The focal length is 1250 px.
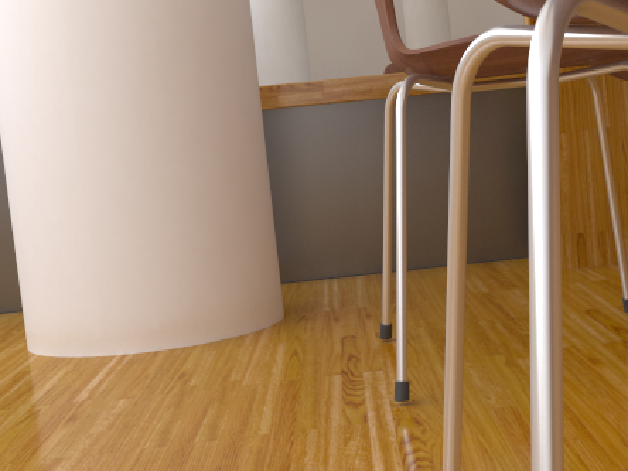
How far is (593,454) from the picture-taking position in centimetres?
113

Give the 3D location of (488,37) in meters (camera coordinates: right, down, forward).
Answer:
(0.10, -0.12, 0.73)

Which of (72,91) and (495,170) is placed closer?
(72,91)

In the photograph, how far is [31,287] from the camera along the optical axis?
80.3 inches

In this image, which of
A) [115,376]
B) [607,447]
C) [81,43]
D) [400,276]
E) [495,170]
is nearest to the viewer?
[607,447]

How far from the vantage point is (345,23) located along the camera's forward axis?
13.4 m

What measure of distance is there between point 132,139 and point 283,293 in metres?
0.63

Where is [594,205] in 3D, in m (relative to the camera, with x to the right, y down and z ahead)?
(0.54, -0.06, 2.36)

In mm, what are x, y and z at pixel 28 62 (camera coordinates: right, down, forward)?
(-432, -263, 1961)

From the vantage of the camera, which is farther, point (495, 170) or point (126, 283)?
point (495, 170)

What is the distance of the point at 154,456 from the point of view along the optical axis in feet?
4.31

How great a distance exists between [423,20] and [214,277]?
992cm

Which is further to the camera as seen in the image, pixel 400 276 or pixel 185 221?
pixel 185 221

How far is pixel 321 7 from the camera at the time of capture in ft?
43.8

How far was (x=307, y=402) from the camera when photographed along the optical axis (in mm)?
1480

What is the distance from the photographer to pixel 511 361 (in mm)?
1578

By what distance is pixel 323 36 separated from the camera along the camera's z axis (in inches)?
526

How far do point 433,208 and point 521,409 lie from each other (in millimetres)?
1310

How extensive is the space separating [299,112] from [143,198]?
0.72 metres

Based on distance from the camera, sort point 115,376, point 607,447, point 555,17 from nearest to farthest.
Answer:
point 555,17 → point 607,447 → point 115,376

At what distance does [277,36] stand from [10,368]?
723cm

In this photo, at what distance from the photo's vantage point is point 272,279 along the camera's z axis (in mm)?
2102

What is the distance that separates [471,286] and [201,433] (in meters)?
0.99
